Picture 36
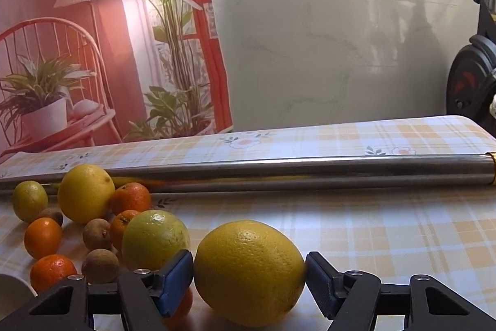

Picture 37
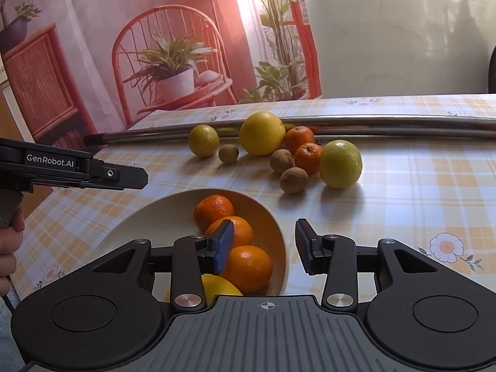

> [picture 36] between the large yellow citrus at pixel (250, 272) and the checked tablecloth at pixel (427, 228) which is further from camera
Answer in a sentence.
I think the checked tablecloth.
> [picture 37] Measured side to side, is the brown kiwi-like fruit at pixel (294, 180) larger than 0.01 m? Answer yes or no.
Yes
